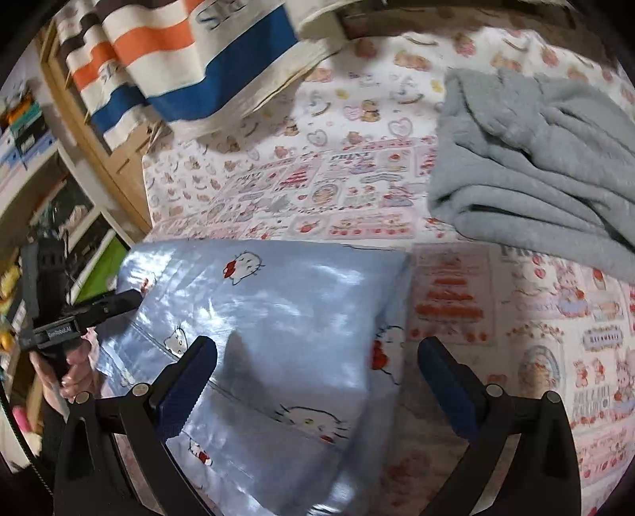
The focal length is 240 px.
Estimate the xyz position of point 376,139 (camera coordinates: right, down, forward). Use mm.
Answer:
(85, -186, 315)

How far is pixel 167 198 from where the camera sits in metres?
0.567

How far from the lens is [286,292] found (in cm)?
12.6

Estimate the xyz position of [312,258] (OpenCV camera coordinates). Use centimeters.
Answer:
(-0.3, -0.5, 13.6)

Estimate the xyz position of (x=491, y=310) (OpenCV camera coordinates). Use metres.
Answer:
(0.097, 0.024, 0.110)

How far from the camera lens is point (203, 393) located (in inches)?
4.24

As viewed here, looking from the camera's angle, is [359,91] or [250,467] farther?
[359,91]

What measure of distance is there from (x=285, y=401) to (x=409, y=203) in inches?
6.83

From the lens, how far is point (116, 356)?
0.500ft

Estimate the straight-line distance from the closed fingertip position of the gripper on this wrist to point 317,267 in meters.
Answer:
0.037

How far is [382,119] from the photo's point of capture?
29.2cm

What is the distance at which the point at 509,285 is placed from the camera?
0.113m

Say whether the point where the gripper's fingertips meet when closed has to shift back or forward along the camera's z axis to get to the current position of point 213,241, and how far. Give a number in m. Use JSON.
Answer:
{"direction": "forward", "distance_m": 0.053}

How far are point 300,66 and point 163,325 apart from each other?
1.112ft

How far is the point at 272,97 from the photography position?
11.91 inches

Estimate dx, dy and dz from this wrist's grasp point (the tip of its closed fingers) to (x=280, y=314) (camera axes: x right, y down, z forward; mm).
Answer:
(-20, -13, -9)

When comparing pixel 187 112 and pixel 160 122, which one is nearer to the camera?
pixel 187 112

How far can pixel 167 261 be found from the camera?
0.191m

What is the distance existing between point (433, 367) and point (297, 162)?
321mm

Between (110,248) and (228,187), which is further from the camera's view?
(110,248)

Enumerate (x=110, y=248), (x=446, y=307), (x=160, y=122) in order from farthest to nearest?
(x=110, y=248), (x=160, y=122), (x=446, y=307)

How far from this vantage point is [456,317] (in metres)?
0.118

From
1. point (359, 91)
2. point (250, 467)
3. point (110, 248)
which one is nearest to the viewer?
point (250, 467)

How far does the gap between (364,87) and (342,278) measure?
282 millimetres

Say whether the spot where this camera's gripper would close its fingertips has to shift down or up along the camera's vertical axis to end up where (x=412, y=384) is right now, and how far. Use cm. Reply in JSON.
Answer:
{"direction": "down", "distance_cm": 2.2}

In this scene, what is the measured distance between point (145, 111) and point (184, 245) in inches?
15.14

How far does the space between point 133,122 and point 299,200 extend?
1.301 ft
